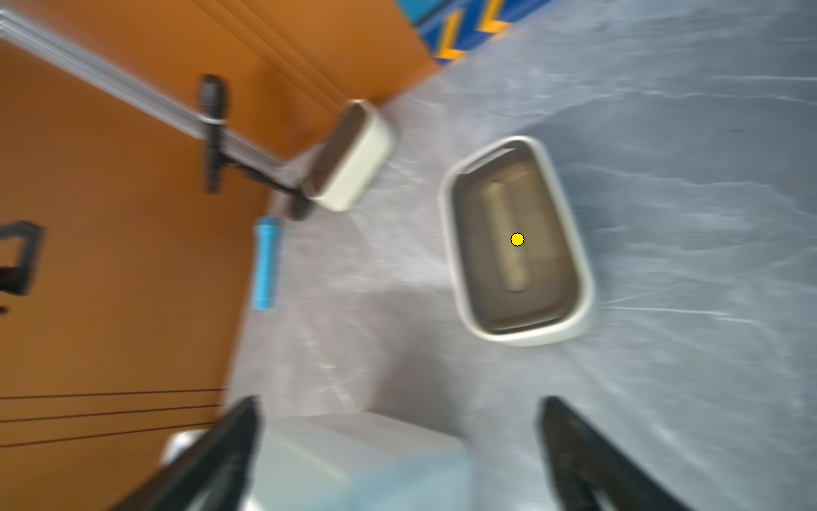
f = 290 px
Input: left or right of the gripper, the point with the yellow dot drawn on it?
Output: right
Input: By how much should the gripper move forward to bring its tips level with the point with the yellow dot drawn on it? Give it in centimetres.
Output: 20.5
